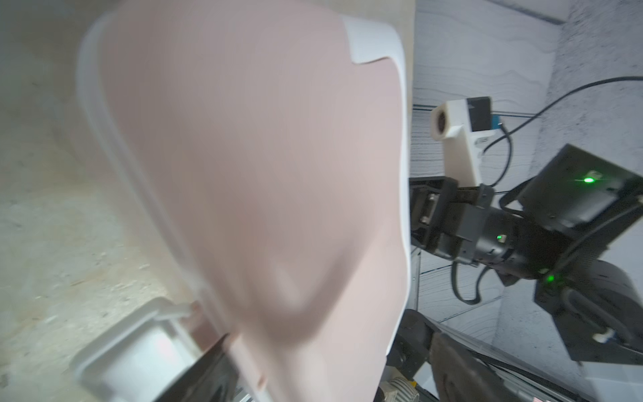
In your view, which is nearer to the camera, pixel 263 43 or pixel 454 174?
pixel 263 43

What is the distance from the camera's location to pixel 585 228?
0.591 feet

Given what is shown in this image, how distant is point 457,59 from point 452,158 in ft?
1.020

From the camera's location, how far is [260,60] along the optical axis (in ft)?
0.219

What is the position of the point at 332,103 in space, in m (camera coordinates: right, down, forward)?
(0.001, -0.037, 0.083)

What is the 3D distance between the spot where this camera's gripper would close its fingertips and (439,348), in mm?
43

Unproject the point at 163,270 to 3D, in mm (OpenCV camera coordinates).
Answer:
(-146, 49, 198)

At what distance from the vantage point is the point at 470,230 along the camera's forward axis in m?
0.179

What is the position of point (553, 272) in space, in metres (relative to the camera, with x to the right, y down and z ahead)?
(0.197, 0.049, 0.196)

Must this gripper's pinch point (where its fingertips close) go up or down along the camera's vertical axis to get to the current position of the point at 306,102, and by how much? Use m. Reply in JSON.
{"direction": "up", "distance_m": 0.085}

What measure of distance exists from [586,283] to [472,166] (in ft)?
0.395

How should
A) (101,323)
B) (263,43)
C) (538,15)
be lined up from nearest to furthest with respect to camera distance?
1. (263,43)
2. (101,323)
3. (538,15)

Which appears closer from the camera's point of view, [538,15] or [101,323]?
[101,323]

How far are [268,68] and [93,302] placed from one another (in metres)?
0.216

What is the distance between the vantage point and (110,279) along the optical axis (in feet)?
0.570

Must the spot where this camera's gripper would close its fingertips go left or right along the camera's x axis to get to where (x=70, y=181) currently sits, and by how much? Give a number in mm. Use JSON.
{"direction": "left", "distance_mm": 172}

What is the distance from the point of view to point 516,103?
0.403 meters

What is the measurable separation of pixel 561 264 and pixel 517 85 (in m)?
0.347

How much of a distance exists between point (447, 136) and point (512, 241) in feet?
0.350

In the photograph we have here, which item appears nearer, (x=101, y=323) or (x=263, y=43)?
(x=263, y=43)

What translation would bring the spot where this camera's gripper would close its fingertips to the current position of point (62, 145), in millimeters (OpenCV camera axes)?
(-171, -90, 49)

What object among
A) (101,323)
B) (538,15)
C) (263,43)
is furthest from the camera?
(538,15)

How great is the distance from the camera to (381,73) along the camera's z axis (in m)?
0.097

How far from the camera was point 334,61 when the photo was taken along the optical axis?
8.2 centimetres

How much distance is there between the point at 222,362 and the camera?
0.079 m

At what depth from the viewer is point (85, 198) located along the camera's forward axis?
15.6 centimetres

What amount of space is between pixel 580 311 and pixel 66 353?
0.396m
